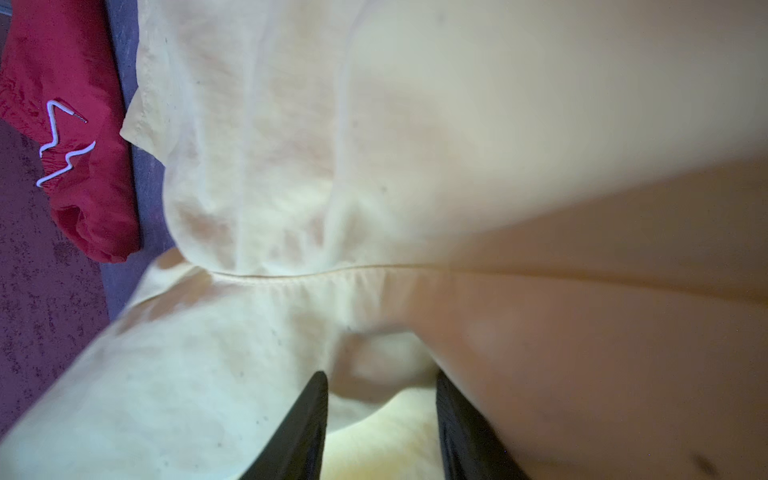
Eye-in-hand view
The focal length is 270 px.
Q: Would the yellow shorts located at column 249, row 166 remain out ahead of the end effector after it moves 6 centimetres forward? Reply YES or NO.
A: NO.
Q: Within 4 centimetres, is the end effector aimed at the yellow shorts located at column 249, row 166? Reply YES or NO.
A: NO.
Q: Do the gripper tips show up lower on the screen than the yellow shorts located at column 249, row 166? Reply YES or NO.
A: YES.
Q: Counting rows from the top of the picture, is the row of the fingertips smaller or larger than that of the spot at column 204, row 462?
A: Smaller.
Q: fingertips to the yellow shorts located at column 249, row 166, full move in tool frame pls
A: Left: 5.0 centimetres, up: 6.1 centimetres and forward: 4.6 centimetres.
